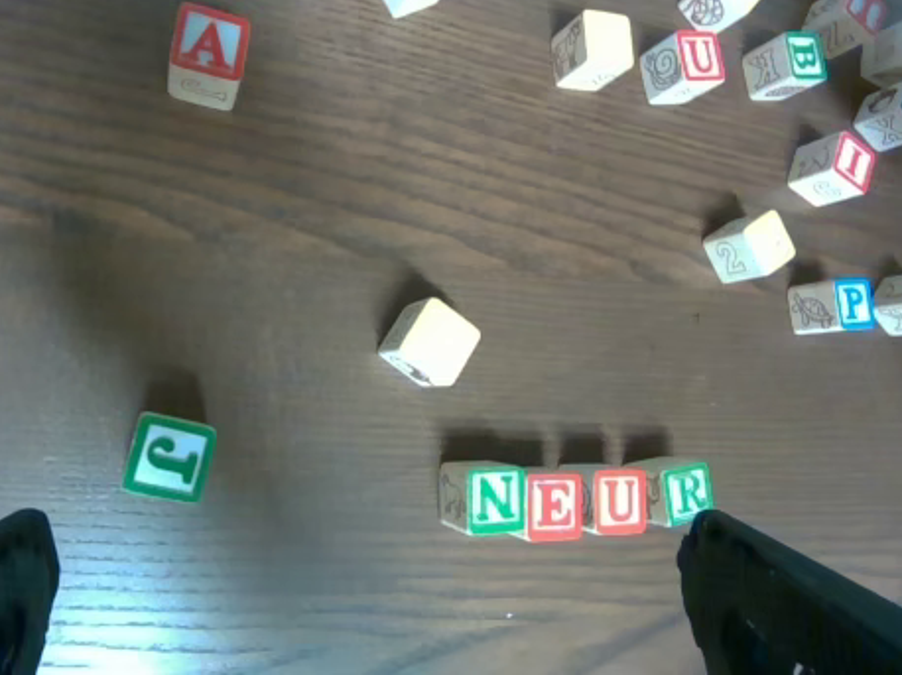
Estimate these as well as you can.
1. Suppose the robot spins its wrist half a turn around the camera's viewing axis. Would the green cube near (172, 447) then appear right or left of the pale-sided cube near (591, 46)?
right
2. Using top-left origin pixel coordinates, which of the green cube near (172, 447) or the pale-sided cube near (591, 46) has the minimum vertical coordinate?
the pale-sided cube
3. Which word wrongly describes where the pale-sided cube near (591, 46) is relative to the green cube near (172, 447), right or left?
left
